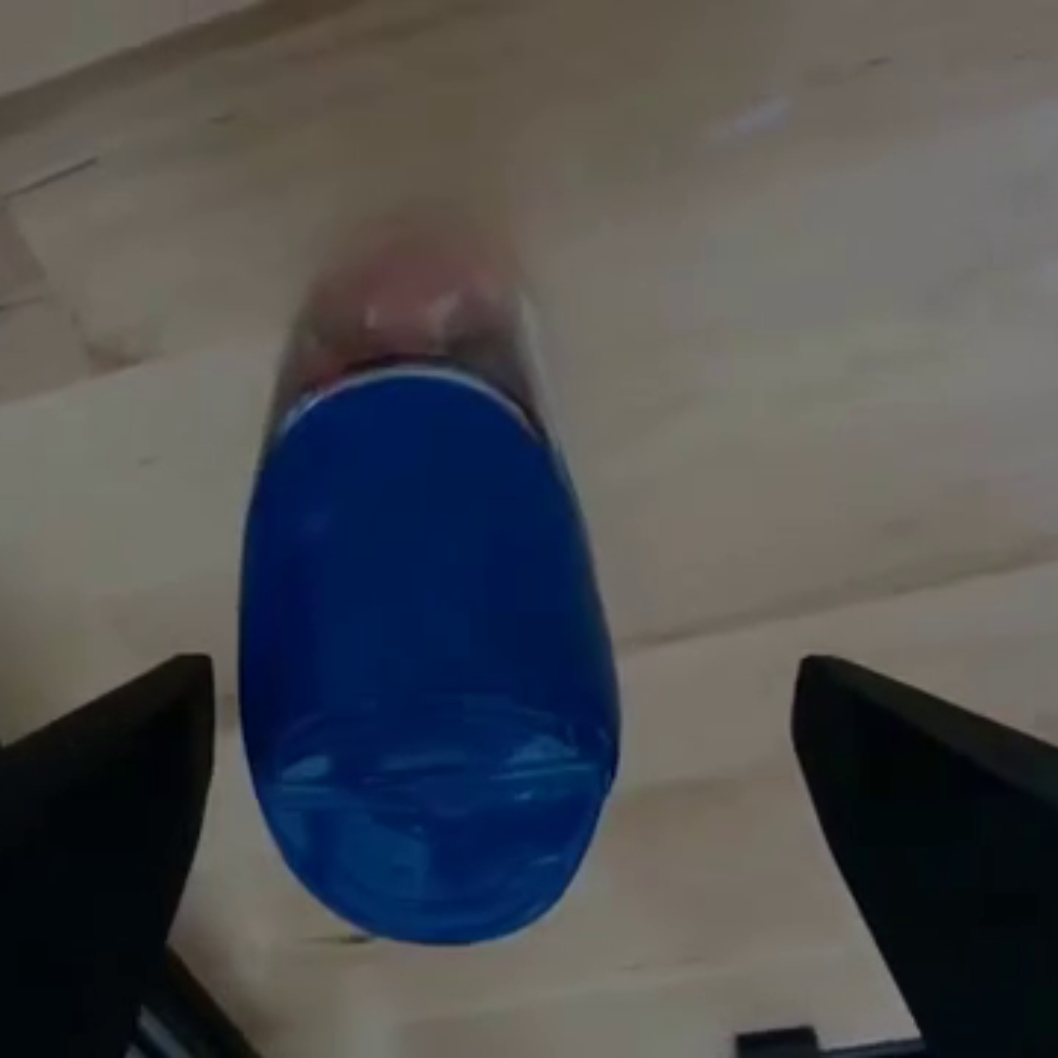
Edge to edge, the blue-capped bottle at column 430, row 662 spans 3.6 centimetres.
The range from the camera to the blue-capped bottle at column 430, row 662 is 8.9 centimetres.
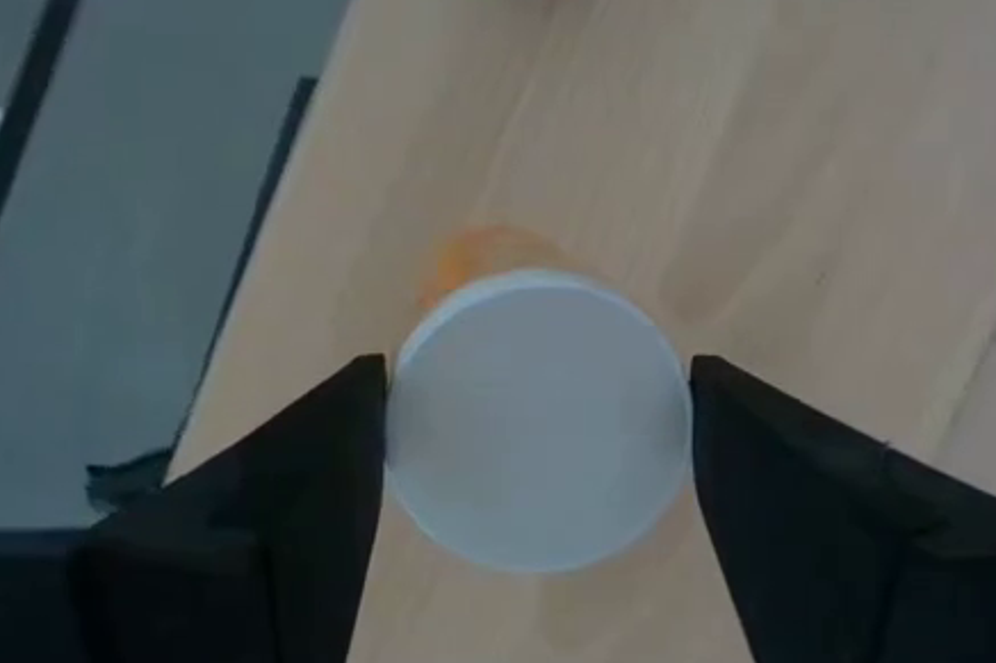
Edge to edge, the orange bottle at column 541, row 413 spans 4.4 centimetres.
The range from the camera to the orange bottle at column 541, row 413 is 10.3 centimetres.
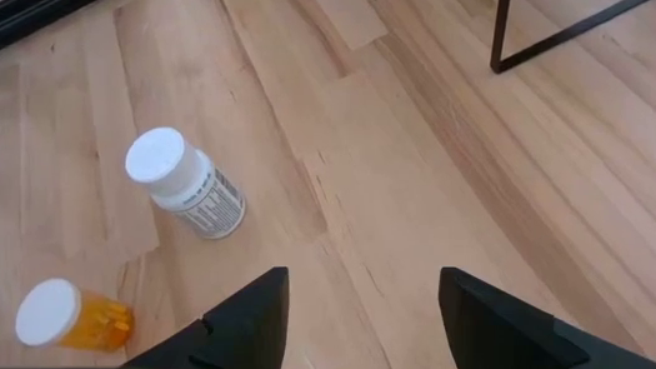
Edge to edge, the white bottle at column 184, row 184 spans 4.7 centimetres.
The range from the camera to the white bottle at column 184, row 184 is 27.6 centimetres.
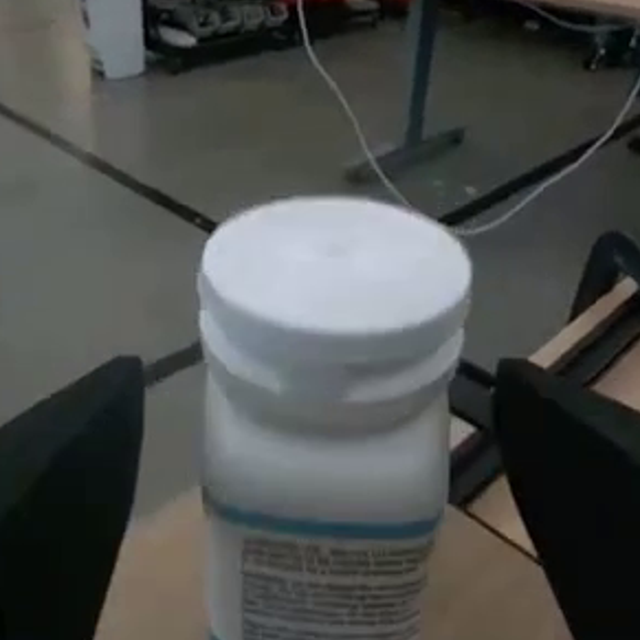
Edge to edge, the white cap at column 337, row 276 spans 3.5 centimetres.
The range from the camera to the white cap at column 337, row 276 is 9.3 centimetres.
